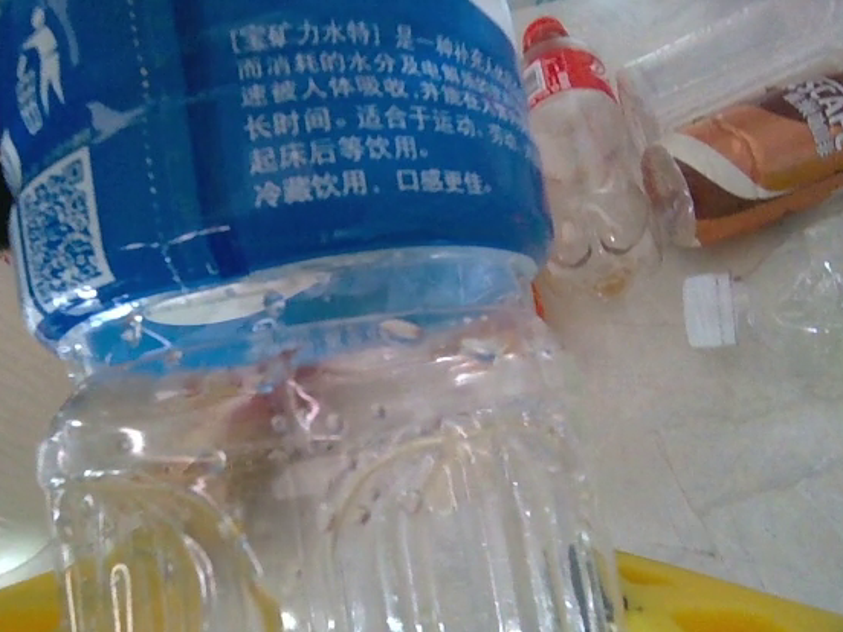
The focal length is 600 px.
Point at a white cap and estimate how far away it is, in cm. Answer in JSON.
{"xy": [707, 310], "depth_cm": 25.4}
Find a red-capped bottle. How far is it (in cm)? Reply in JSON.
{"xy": [578, 150], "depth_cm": 33.1}
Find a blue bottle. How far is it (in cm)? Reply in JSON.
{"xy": [264, 135], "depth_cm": 6.1}
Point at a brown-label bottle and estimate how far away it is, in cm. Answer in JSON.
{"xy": [768, 135], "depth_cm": 26.4}
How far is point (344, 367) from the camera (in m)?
0.066
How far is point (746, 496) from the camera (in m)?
0.244
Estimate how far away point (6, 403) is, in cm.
40.3
